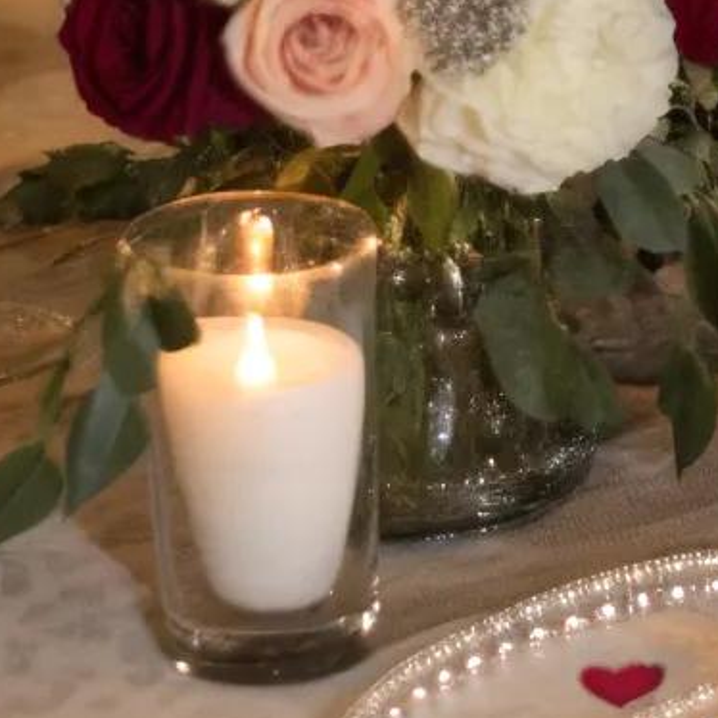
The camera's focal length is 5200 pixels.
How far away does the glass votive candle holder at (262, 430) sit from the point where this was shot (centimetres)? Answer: The depth is 149.4 centimetres.
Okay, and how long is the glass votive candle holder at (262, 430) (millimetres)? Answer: About 140 millimetres, I think.
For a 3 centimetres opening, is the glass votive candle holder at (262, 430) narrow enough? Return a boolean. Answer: False
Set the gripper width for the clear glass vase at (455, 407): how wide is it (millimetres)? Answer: Around 88 millimetres across.
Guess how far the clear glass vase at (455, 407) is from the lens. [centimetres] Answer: 161.6 centimetres.
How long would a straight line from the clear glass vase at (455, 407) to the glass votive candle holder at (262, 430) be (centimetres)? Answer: Around 13.1 centimetres, point to point.
